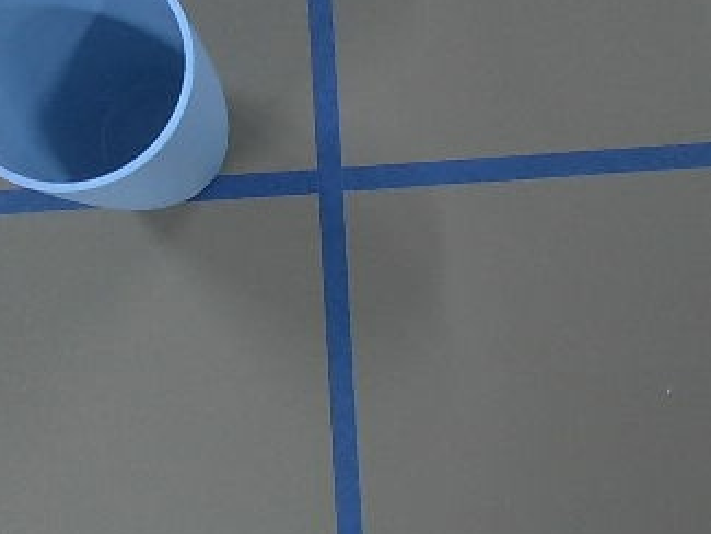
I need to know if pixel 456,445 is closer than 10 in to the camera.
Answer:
No
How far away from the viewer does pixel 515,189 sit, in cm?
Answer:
Close to 41.1 cm.
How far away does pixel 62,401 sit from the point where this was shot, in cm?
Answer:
The camera is 42.1 cm from pixel 62,401.
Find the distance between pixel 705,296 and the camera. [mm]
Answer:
Depth: 400 mm.
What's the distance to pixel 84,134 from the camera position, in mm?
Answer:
Approximately 415 mm.
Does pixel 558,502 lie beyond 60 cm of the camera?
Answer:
No
